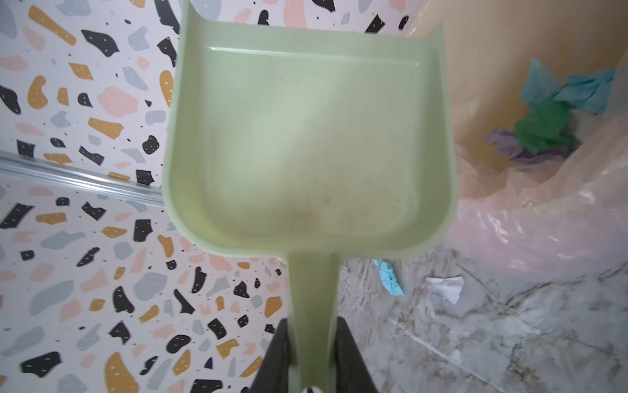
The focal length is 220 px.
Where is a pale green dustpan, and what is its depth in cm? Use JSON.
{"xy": [310, 171], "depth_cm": 11.2}
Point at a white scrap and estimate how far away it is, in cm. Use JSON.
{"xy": [445, 288], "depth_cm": 38.9}
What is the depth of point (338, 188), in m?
0.11
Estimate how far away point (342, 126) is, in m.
0.11
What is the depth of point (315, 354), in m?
0.07
